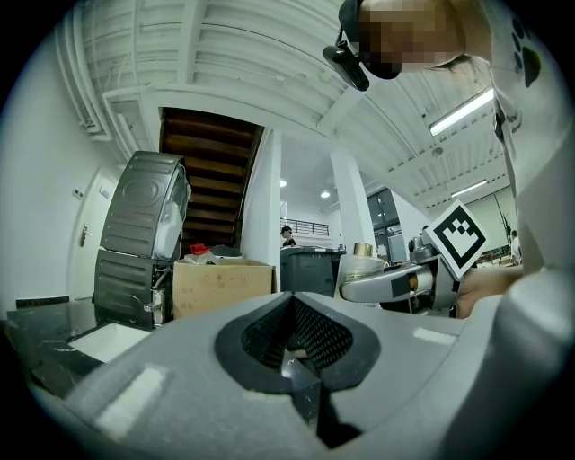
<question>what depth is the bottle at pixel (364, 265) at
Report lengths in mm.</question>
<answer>153</answer>
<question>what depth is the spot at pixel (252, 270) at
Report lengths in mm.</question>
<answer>684</answer>
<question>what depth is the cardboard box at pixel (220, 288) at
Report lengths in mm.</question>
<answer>591</answer>
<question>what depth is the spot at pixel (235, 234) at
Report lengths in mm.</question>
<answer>2523</answer>
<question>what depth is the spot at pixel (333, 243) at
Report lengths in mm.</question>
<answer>6542</answer>
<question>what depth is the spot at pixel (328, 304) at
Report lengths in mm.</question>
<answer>84</answer>
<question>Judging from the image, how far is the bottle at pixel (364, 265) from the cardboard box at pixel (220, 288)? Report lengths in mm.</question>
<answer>663</answer>
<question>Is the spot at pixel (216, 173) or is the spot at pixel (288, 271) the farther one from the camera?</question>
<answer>spot at pixel (216, 173)</answer>
